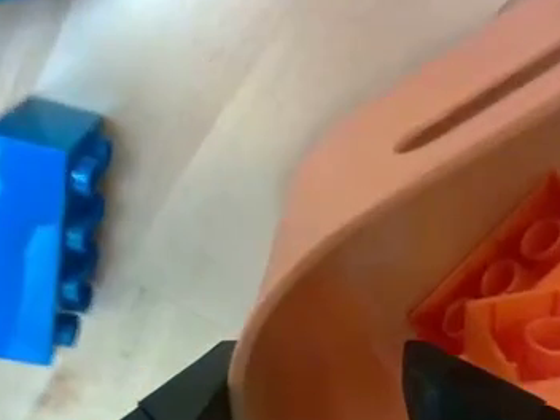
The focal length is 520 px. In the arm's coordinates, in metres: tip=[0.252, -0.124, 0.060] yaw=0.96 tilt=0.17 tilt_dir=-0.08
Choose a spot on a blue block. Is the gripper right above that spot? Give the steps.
Blue block: at (43, 145)
Spot straight below the gripper: (288, 241)
Offset right in the image ≈ -0.058 m
Offset up in the image ≈ 0.041 m
Image right, in the arm's axes = (cos(yaw), sin(yaw)) = (cos(0.96), sin(0.96)) = (0.574, 0.819)
Image up, in the arm's axes = (-sin(yaw), cos(yaw)) = (-0.819, 0.574)
Move = offset right × image right + offset up × image up = -0.058 × (0.574, 0.819) + 0.041 × (-0.819, 0.574) = (-0.067, -0.024) m
Goal = tip + move = (0.252, -0.124) + (-0.067, -0.024) = (0.185, -0.148) m
Distance to move = √((-0.067)² + (-0.024)²) = 0.071 m
Lined up (within 0.02 m)? 0.071 ≥ 0.02, so no
